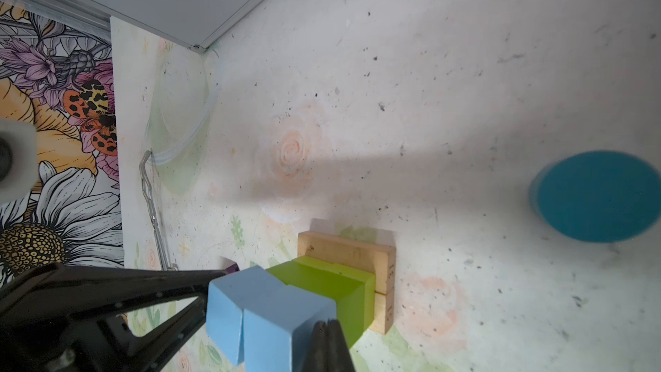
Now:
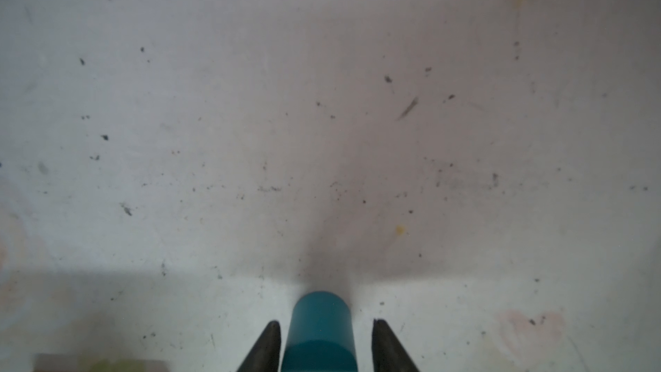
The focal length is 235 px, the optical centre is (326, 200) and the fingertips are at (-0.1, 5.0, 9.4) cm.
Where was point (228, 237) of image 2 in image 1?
[462, 114]
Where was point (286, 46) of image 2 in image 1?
out of view
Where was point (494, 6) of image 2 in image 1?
out of view
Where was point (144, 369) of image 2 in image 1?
[376, 236]
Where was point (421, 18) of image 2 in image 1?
out of view
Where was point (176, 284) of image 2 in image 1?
[410, 162]
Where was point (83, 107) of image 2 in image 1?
[365, 43]
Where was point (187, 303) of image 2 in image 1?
[417, 179]
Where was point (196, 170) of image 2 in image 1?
[439, 61]
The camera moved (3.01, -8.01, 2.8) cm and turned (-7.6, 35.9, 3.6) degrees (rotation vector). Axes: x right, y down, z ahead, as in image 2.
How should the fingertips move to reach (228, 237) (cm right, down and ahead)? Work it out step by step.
Same point in image 1: (462, 114)
Lens distortion: small
With the camera's turn undone = (462, 114) rotated by (7.6, -35.9, -3.6) degrees = (298, 87)
Parallax in y = 87 − 237 = -150 px
Pixels from centre = 87 − 200 = -113 px
Depth = (focal length × move down − pixels from centre × move ahead) ÷ parallax = (235 × (-8.01) − (-113) × 2.8) ÷ (-150) = (-1882.35 − (-316.4)) ÷ (-150) = -1565.95 ÷ (-150) = 10.4 cm
Right of the camera = (x − centre x) × depth ÷ focal length = (228 − 326) × 10.4 ÷ 235 = -4.3 cm
Down from the camera = (y − centre y) × depth ÷ focal length = (237 − 200) × 10.4 ÷ 235 = 1.6 cm
Offset = (right, down, depth) − fingertips = (-4.3, 1.6, 10.4) − (-0.1, 5.0, 9.4) = (-4.2, -3.4, 1.0) cm
Would the fingertips close on that exact spot? no
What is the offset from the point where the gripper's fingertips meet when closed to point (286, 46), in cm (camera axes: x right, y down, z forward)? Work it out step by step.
Same point in image 1: out of view, so can't triangulate
Estimated depth ≈ 9.6 cm
Right of the camera ≈ -1.6 cm
Down from the camera ≈ -5.9 cm
Offset = (right, down, depth) − fingertips = (-1.6, -5.9, 9.6) − (-0.1, 5.0, 9.4) = (-1.5, -10.9, 0.2) cm
Would the fingertips close on that exact spot? no
